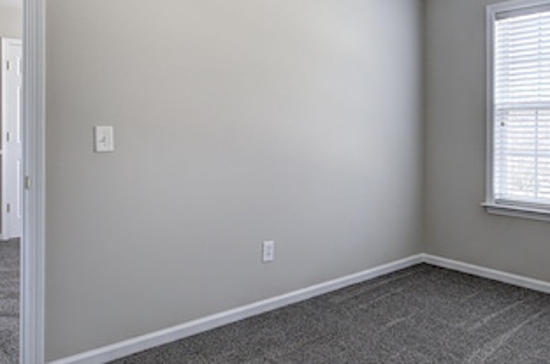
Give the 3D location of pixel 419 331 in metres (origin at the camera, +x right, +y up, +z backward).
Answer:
(0.88, -0.89, -3.06)

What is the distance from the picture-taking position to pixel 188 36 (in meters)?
2.96

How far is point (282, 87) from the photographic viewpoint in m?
3.41

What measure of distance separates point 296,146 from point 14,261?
3.03m

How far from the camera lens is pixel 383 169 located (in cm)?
412

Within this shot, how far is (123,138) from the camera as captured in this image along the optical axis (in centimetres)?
281

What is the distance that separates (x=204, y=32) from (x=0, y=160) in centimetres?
385

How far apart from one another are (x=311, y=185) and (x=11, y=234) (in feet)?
12.8

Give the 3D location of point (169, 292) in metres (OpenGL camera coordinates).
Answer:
(-0.58, -0.62, -3.05)

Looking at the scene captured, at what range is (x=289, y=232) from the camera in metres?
3.57

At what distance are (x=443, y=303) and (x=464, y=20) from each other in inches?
88.9

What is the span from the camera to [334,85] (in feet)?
12.2

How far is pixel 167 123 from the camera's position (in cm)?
295

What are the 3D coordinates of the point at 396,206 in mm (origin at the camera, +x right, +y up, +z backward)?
(1044, -200, -4252)

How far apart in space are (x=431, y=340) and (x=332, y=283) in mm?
1024

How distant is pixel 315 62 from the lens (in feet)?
11.7

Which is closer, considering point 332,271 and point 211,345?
point 211,345

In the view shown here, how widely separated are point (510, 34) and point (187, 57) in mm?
2459

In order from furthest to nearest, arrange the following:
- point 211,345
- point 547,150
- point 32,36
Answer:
point 547,150, point 211,345, point 32,36

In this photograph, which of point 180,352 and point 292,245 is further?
point 292,245

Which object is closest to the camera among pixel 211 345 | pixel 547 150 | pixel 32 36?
pixel 32 36

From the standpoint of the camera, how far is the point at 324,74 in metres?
3.64
